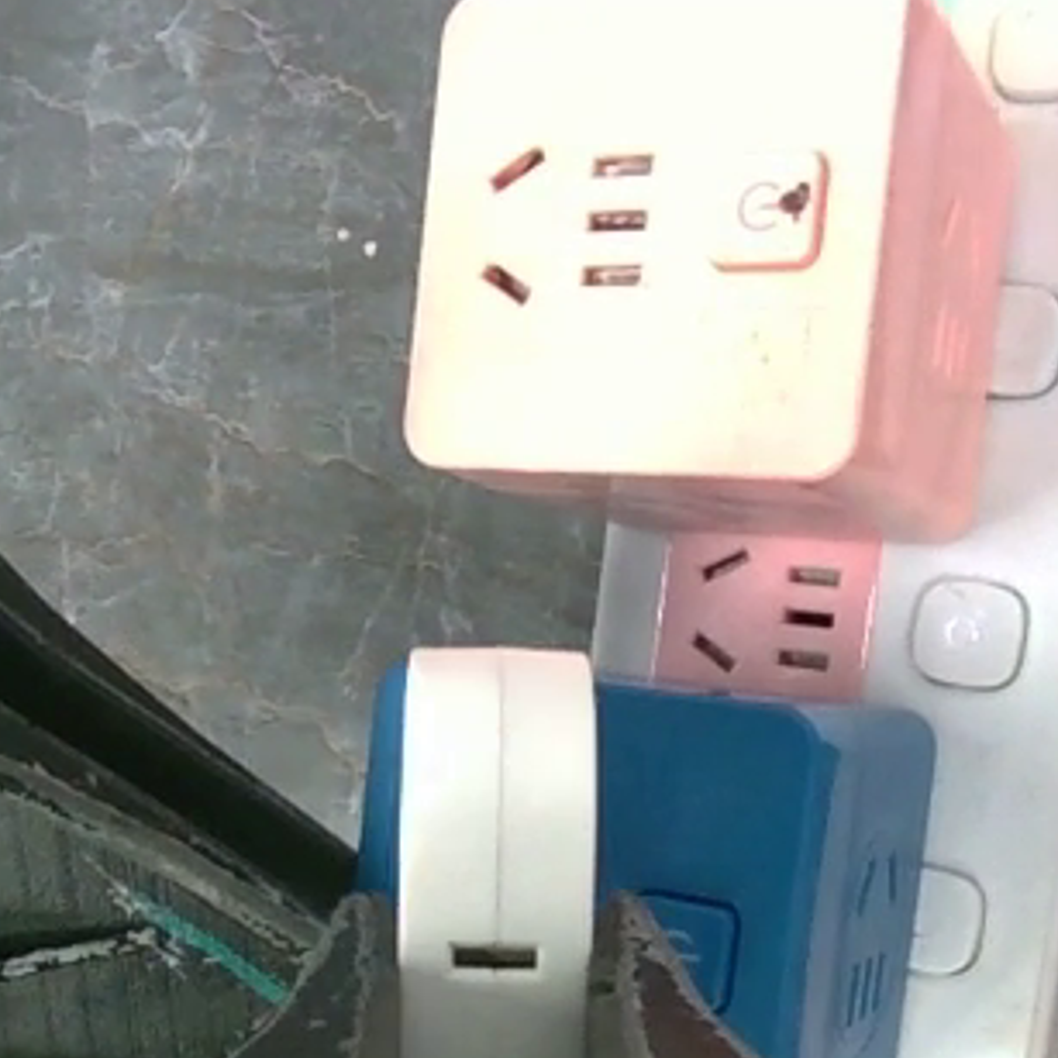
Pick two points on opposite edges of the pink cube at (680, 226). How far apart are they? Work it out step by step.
Physical size ~ 7.9 cm
Edge pixels: (425, 205), (1006, 253)
Apparent size = sqrt((1006 - 425)**2 + (253 - 205)**2) = 583 px
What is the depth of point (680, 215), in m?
0.170
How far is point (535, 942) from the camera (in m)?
0.125
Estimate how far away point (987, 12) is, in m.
0.210
